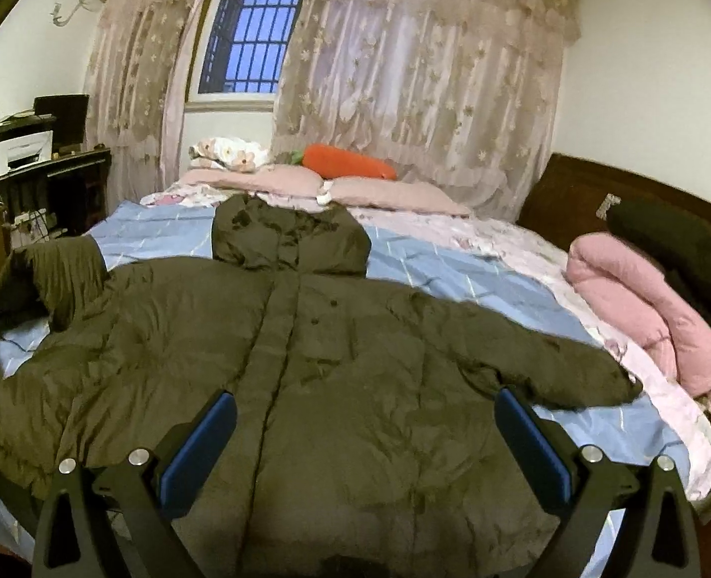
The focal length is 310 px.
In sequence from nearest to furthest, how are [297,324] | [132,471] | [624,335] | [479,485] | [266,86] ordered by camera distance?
[132,471] → [479,485] → [297,324] → [624,335] → [266,86]

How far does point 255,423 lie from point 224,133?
172.6 centimetres

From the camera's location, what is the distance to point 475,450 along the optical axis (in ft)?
0.80

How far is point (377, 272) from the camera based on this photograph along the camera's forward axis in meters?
0.65

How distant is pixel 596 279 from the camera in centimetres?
75.3

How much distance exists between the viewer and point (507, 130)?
1.53 metres

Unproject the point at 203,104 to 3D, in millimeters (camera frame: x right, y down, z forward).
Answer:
(-891, -1079, 1402)

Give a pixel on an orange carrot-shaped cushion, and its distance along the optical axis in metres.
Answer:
[352,162], 1.497 metres

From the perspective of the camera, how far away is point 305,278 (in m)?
0.51

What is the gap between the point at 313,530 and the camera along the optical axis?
0.528ft

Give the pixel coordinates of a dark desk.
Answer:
(46, 187)

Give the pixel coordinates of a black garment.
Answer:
(692, 272)

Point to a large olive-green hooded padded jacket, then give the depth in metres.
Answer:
(322, 367), 0.359 metres

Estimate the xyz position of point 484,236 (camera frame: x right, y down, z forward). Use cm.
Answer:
(52.6, -21.9, 118.0)

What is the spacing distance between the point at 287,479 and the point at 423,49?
6.184 feet

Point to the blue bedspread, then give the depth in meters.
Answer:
(472, 282), 0.678 meters

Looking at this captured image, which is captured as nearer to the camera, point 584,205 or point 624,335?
point 624,335

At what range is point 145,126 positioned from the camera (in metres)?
1.25

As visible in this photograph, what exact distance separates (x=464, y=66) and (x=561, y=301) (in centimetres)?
145.8

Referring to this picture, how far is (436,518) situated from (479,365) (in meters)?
0.21

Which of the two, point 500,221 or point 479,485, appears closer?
point 479,485

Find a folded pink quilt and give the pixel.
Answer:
(647, 317)

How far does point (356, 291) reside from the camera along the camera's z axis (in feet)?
1.65
